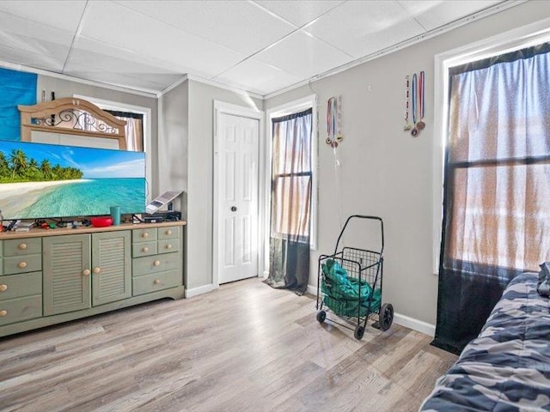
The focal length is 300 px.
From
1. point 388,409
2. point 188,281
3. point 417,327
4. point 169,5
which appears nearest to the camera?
point 388,409

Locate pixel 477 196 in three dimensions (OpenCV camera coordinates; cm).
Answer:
(153, -7, 228)

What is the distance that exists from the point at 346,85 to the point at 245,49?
3.64ft

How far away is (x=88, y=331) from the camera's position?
8.73 feet

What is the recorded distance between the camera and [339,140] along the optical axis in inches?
127

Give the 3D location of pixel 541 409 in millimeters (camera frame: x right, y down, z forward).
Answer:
(636, 486, 719)

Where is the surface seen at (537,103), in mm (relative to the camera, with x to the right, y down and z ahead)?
(1769, -692, 2033)

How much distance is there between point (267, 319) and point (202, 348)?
0.73m

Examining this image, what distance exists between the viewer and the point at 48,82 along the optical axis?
3270 millimetres

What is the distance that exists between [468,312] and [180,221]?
2914 millimetres

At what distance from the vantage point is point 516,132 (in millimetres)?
2105

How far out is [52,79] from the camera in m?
3.30

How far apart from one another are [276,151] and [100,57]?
7.08ft

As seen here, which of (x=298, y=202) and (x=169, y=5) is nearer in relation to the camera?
(x=169, y=5)

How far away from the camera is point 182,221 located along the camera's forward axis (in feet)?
11.4

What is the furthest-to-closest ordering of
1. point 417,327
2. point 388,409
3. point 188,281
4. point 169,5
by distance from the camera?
point 188,281, point 417,327, point 169,5, point 388,409

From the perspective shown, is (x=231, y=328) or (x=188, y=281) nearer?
(x=231, y=328)

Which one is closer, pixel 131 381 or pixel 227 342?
pixel 131 381

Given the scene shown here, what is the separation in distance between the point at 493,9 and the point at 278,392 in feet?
9.86

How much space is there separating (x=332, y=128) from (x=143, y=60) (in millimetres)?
2074

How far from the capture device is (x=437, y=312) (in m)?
2.44

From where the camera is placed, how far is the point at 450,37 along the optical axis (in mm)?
2418

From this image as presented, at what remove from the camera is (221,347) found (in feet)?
7.86
